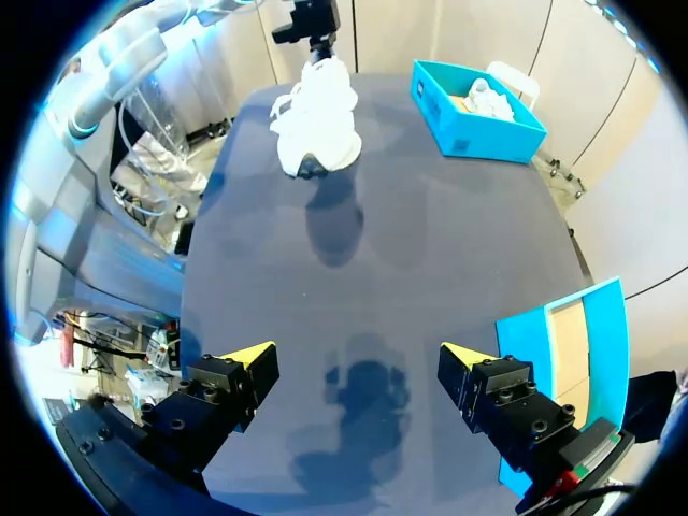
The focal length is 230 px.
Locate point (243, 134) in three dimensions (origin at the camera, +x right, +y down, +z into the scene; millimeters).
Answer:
(-374, -419, 574)

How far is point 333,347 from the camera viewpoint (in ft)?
1.171

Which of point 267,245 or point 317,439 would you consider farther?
point 267,245

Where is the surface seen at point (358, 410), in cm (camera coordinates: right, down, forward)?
(-0.1, 23.9, 31.7)

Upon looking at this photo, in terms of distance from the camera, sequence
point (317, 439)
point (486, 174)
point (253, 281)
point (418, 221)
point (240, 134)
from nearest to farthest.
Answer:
point (317, 439) < point (253, 281) < point (418, 221) < point (486, 174) < point (240, 134)

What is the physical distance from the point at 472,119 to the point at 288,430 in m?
0.721

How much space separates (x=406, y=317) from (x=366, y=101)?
0.665 meters

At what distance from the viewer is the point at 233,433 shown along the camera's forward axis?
0.294 meters

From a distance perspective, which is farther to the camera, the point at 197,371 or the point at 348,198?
the point at 348,198

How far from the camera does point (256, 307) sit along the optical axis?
1.257 feet

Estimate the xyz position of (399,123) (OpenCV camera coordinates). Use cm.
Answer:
(11.5, -40.4, 55.0)

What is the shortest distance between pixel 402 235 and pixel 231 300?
1.168 feet

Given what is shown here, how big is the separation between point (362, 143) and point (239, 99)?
2009mm

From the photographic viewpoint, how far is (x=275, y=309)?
382 millimetres

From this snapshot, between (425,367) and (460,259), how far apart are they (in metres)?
0.209

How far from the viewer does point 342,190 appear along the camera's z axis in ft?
1.527

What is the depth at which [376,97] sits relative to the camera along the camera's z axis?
611mm

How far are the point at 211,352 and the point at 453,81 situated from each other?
1.056 metres

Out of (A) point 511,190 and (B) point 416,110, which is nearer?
(A) point 511,190

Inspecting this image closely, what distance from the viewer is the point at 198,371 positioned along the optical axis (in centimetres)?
6.2

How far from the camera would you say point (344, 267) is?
0.405 metres

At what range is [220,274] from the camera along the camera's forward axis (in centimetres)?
40.8

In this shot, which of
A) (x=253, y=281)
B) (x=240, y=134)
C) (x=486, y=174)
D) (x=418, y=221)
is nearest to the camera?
(x=253, y=281)
